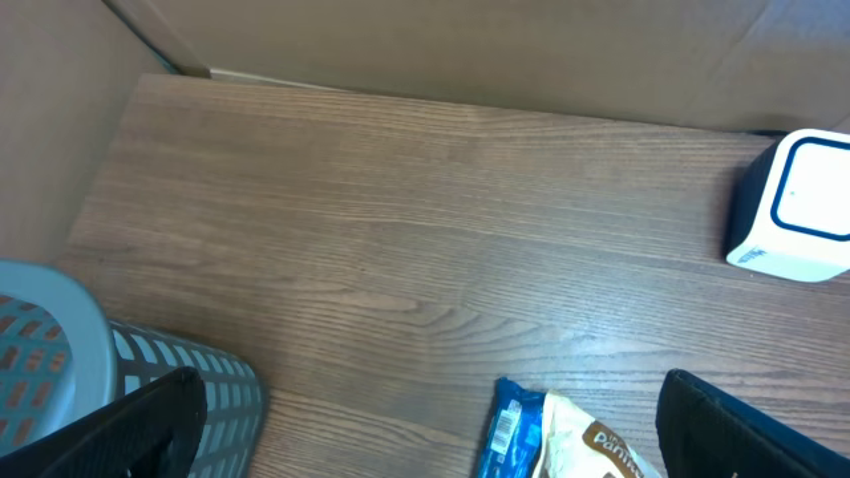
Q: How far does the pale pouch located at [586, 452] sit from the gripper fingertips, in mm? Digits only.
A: 360
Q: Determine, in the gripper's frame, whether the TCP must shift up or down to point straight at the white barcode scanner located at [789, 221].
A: down
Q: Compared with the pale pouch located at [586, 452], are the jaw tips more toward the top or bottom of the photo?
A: top
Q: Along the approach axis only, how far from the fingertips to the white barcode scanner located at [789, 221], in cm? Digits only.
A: 28.8
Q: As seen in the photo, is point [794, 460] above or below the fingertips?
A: below
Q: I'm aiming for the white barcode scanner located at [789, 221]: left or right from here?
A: right
